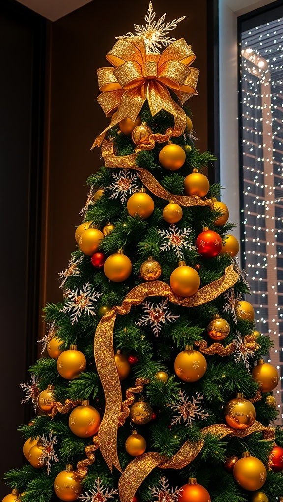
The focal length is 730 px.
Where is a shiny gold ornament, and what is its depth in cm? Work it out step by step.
Pixel: (189, 364)
Endpoints: (189, 345), (190, 381)
Span in the image = √((190 − 189)² + (381 − 345)²) = 36 px
Actual span ≈ 9.1 cm
Depth = focal length × actual span ÷ span in the image = 730 × 9.1 ÷ 36 = 184.5 cm
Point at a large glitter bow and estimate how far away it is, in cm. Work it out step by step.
Pixel: (146, 81)
Endpoints: (98, 96), (196, 68)
Span in the image = √((196 − 98)² + (96 − 68)²) = 102 px
Actual span ≈ 29.2 cm
Depth = focal length × actual span ÷ span in the image = 730 × 29.2 ÷ 102 = 209.0 cm
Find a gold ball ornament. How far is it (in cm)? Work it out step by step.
Pixel: (249, 472)
Endpoints: (242, 454), (256, 489)
Span in the image = √((256 − 242)² + (489 − 454)²) = 38 px
Actual span ≈ 9.5 cm
Depth = focal length × actual span ÷ span in the image = 730 × 9.5 ÷ 38 = 182.5 cm
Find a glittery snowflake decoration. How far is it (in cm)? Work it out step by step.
Pixel: (80, 302)
Endpoints: (68, 313), (95, 291)
Span in the image = √((95 − 68)² + (313 − 291)²) = 35 px
Actual span ≈ 9.5 cm
Depth = focal length × actual span ÷ span in the image = 730 × 9.5 ÷ 35 = 198.1 cm
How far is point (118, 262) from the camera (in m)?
1.934
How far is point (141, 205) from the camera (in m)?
1.969
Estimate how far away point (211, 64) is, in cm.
283.3
